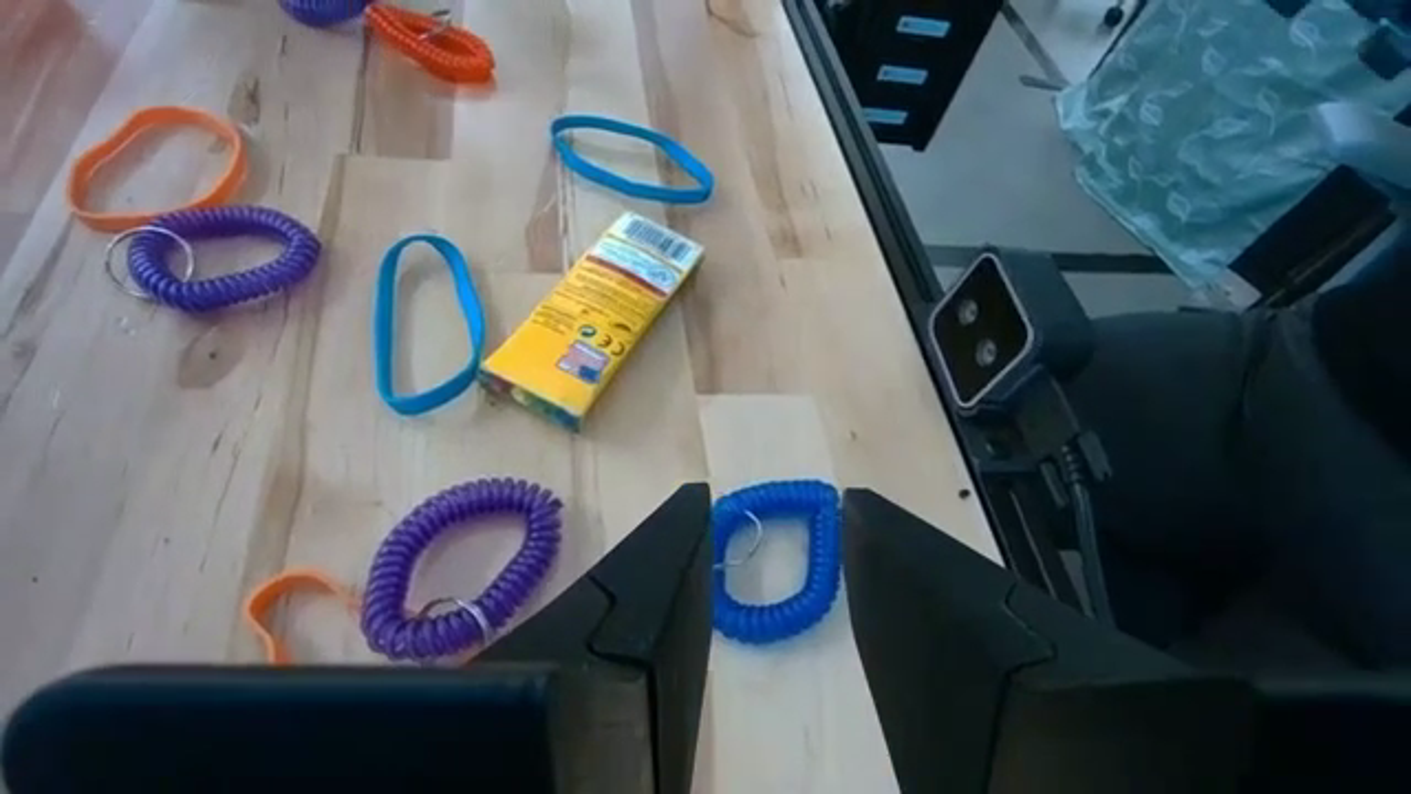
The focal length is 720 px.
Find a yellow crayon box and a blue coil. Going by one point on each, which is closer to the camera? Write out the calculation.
Yellow crayon box: pixel (552, 367), depth ≈ 22.9 cm
Blue coil: pixel (757, 625), depth ≈ 20.0 cm
Depths: 20.0 < 22.9
Closer: blue coil
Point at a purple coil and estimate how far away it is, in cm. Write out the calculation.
Position in the image: (404, 638)
Edges: (376, 649), (539, 487)
Size in the image = √((539 − 376)² + (649 − 487)²) = 230 px
Actual size ≈ 5.9 cm
Distance from the camera = focal length × actual size / size in the image = 720 × 5.9 / 230 = 18.5 cm
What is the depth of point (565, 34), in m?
0.367
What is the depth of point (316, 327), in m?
0.236
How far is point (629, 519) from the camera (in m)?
0.219
